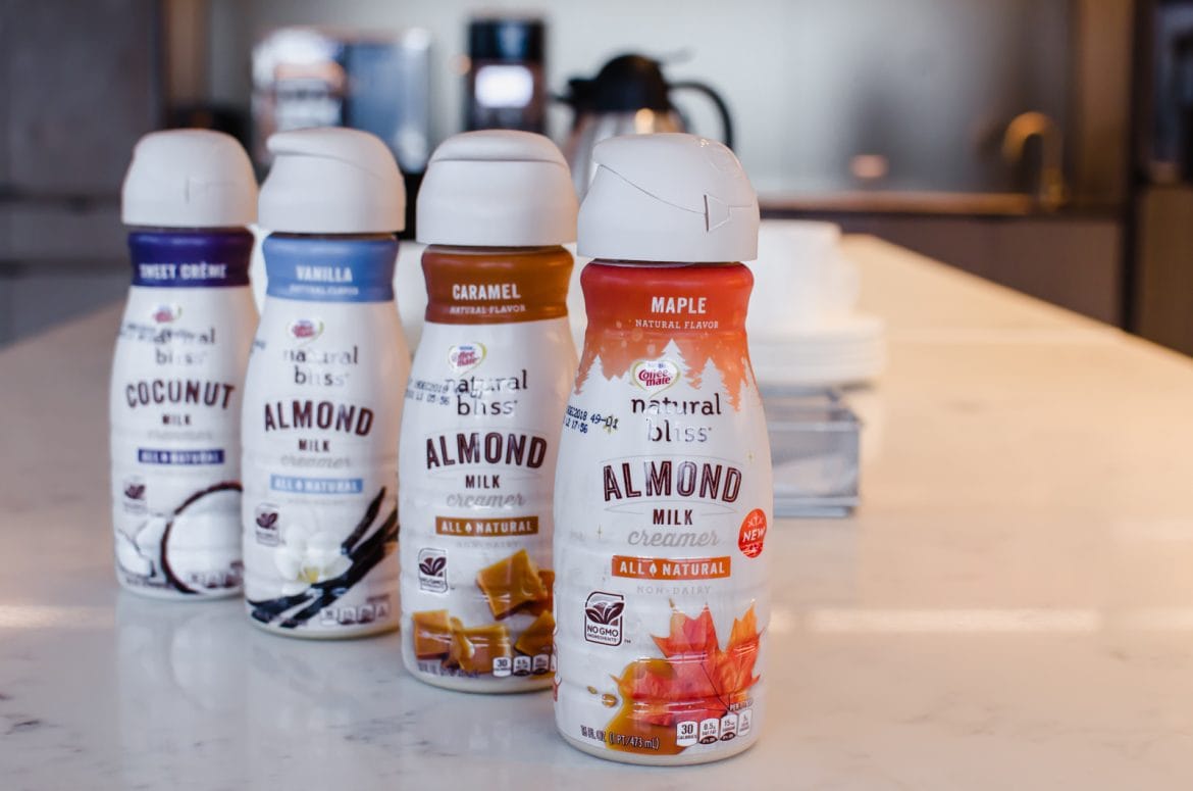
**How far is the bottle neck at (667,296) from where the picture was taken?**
709 millimeters.

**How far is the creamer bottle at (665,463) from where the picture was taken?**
709 millimeters.

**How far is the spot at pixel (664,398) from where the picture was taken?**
711 millimeters.

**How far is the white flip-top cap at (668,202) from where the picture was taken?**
698 millimeters.

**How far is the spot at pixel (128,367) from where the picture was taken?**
875 millimeters.

